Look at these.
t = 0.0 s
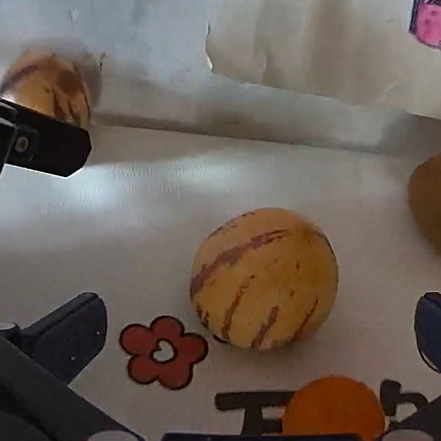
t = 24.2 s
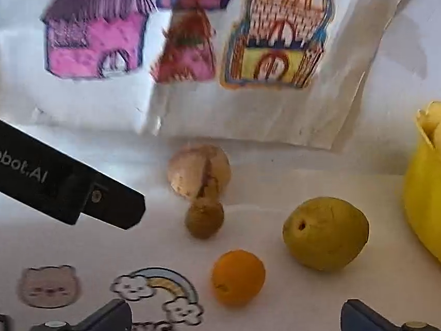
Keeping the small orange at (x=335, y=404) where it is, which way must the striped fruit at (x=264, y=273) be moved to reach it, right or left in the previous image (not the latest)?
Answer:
Right
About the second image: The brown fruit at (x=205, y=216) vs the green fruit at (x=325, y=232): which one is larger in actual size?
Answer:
The green fruit
